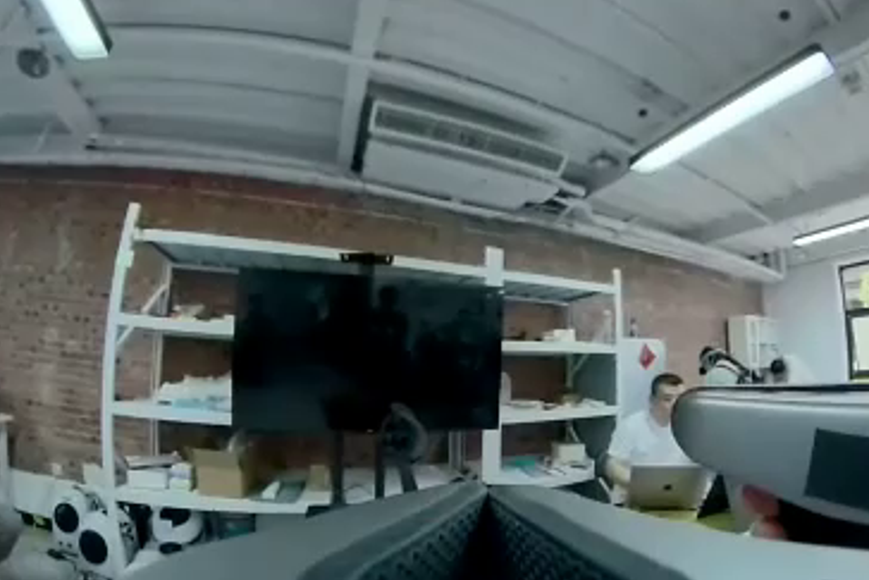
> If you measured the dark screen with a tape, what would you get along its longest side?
around 1.20 m
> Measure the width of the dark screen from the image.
around 0.74 m
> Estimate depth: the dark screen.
around 1.53 m
